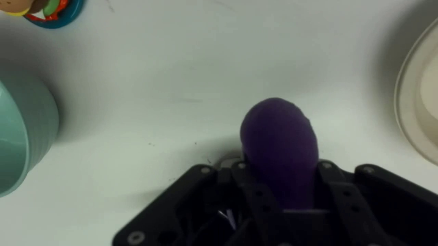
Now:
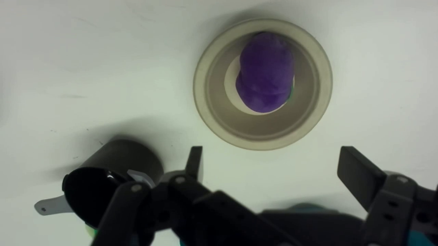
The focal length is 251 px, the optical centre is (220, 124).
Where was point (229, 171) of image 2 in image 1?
hidden
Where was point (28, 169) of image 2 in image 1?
[111, 192]
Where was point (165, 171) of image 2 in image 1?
hidden
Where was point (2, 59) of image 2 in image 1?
[111, 55]
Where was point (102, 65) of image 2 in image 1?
[232, 59]
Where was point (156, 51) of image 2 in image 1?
[310, 39]
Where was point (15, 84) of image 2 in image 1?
[119, 85]
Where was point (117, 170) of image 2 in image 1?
hidden
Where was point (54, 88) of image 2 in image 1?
[165, 90]
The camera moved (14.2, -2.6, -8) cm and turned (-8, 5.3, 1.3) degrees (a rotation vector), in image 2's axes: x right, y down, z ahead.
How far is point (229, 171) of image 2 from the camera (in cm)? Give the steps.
In image 1: hidden, so can't triangulate
Depth by eye ≈ 39.4 cm
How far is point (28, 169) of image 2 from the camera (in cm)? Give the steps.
In image 1: (111, 192)
Lens distortion: small
Corrected for the turn = (111, 192) rotated by (8, -5.3, -1.3) degrees = (87, 160)
Shift in x = 87 − 28 = 59 px
Pixels from centre = 87 − 220 = -133 px
Depth = (focal length × move right − pixels from centre × move ahead) ÷ shift = (251 × 14.2 − (-133) × (-8)) ÷ 59 = (3564.2 − 1064) ÷ 59 = 2500.2 ÷ 59 = 42.4 cm
